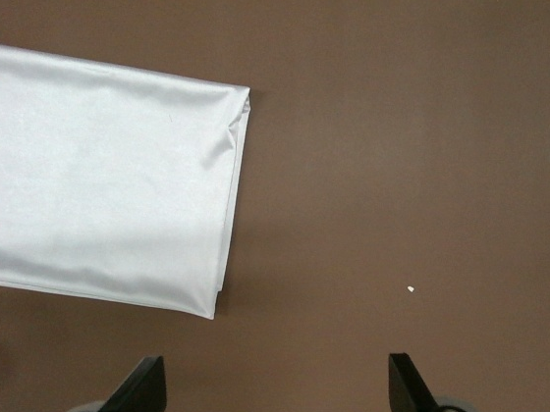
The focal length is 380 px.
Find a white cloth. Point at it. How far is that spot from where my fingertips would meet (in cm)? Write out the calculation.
Where the fingertips would meet: pixel (277, 358), depth ≈ 16.4 cm
White cloth: pixel (114, 160), depth ≈ 56.6 cm
Ahead = object depth − fingertip depth = 56.6 − 16.4 = 40.2 cm
Right of the fingertips ≈ -27.1 cm
Down from the fingertips ≈ -15.0 cm
Total distance = √(ahead² + right² + down²) = √(40.2² + (-27.1)² + (-15.0)²) = 50.7 cm
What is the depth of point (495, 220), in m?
0.596
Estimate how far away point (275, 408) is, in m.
0.611
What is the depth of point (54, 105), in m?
0.556
